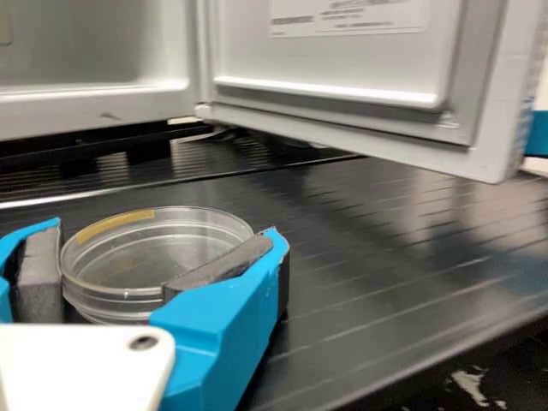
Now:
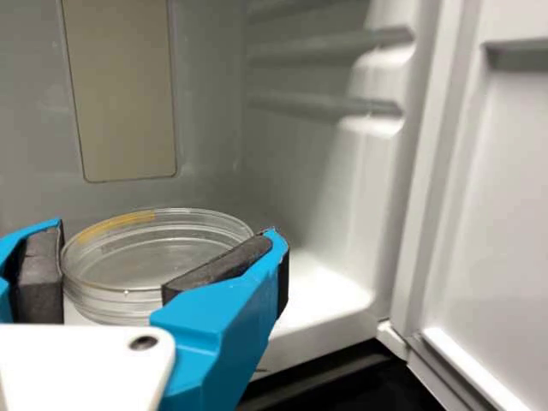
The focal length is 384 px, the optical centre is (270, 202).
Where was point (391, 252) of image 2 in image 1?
[194, 45]
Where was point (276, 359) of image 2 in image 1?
[124, 110]
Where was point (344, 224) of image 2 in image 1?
[162, 37]
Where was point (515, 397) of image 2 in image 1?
[256, 81]
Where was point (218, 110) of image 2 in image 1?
out of view
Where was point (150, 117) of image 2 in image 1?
out of view
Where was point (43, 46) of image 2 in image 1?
out of view
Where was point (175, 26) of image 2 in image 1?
out of view
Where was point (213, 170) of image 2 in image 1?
[49, 38]
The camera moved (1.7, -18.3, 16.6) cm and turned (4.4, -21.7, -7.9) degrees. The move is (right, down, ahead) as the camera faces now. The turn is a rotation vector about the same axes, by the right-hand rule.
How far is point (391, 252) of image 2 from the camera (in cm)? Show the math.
Same point in image 1: (194, 45)
Lens distortion: small
Without the rotation = (194, 45) rotated by (-4.4, 21.7, 7.9) degrees = (361, 79)
Parallax in y = 79 - 252 = -173 px
Pixels from centre = 79 - 202 = -123 px
Depth = (focal length · move down - pixels from centre · move ahead) / parallax = (384 · (-18.3) - (-123) · 16.6) / (-173) = (-7027.2 - (-2041.8)) / (-173) = -4985.4 / (-173) = 28.8 cm
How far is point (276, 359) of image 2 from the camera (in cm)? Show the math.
Same point in image 1: (124, 110)
Lens distortion: small
Without the rotation = (124, 110) rotated by (-4.4, 21.7, 7.9) degrees = (287, 137)
Parallax in y = 137 - 359 = -222 px
Pixels from centre = 137 - 202 = -65 px
Depth = (focal length · move down - pixels from centre · move ahead) / parallax = (384 · (-18.3) - (-65) · 16.6) / (-222) = (-7027.2 - (-1079)) / (-222) = -5948.2 / (-222) = 26.8 cm
